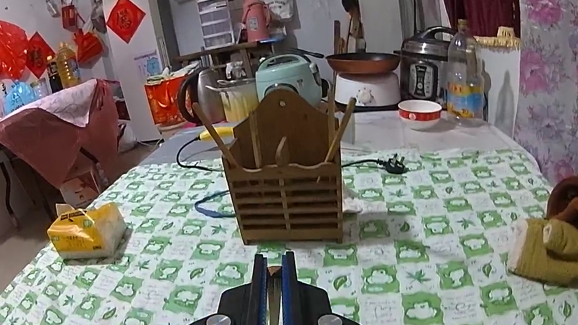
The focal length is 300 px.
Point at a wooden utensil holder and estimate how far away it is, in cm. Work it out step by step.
Pixel: (286, 186)
Edges: (280, 90), (283, 240)
Size in the image = √((283 - 280)² + (240 - 90)²) = 150 px
Actual size ≈ 20.0 cm
Distance = focal length × actual size / size in the image = 300 × 20.0 / 150 = 40.0 cm
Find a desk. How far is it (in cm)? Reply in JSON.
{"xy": [446, 290], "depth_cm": 28.6}
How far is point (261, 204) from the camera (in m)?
0.397
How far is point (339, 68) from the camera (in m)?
0.890
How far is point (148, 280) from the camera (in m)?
0.380
